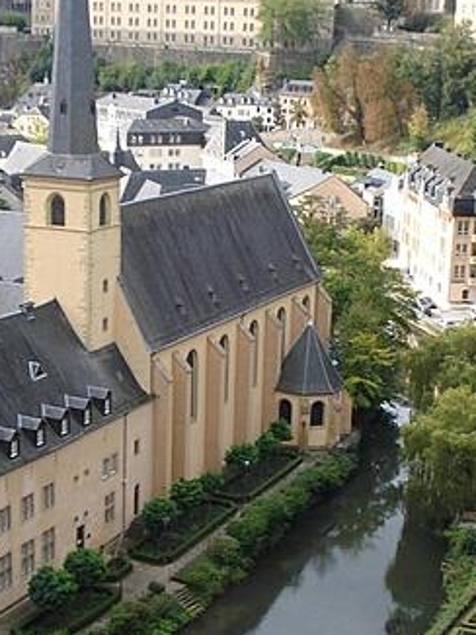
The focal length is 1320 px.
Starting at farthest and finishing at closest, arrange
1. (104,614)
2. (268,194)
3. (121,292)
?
(268,194) → (121,292) → (104,614)

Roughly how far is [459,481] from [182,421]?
34.0 ft

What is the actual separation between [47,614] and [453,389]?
18.1 metres

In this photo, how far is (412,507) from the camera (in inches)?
2040

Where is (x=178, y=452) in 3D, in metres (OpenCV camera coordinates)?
(-2.21, 4.98, 48.65)

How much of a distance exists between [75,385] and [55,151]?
7.70m

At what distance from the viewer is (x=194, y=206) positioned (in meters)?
55.2

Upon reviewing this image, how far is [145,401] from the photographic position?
46.0 metres

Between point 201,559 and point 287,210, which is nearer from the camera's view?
point 201,559

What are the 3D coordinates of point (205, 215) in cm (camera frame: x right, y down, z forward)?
(-134, -424, 5575)

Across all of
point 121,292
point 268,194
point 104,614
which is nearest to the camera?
point 104,614

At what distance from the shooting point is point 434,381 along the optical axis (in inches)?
2088

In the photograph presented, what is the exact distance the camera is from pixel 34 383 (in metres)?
41.2

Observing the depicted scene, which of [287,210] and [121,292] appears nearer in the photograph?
[121,292]

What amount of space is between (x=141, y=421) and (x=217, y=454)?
6.58 meters

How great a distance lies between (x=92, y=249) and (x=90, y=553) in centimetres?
1018

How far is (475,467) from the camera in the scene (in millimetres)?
46795

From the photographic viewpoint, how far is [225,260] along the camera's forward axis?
5550 cm

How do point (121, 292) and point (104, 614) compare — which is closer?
point (104, 614)

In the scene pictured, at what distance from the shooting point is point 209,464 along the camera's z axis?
51.3 m

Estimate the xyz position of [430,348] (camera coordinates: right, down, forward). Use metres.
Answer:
(7.78, 1.26, 53.09)

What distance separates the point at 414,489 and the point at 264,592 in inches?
310

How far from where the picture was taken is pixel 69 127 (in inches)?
1714
